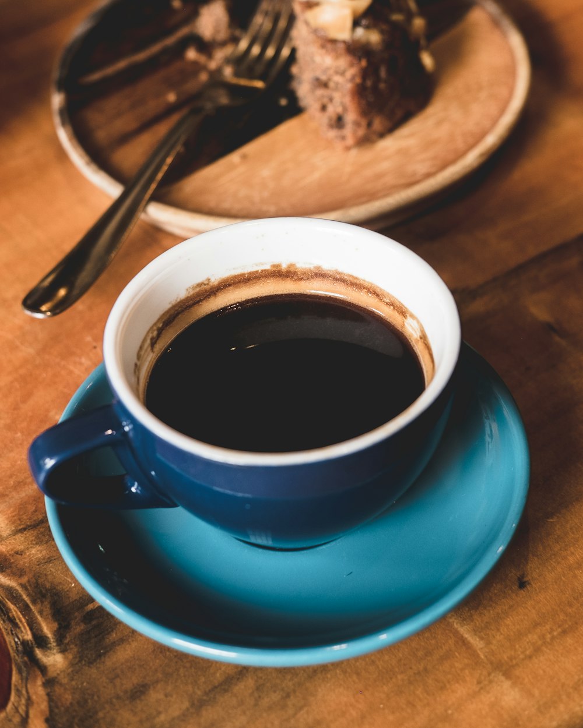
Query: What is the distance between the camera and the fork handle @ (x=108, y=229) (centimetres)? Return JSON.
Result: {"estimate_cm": 41.6}
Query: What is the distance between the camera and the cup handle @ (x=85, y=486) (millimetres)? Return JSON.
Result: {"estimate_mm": 300}
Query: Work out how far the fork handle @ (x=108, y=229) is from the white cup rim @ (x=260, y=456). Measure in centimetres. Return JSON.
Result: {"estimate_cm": 17.7}
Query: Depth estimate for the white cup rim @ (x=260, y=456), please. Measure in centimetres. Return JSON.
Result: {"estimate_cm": 26.7}
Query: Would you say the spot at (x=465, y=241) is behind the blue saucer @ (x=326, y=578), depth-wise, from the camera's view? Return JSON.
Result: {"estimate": true}
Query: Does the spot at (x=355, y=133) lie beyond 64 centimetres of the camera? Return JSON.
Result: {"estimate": false}
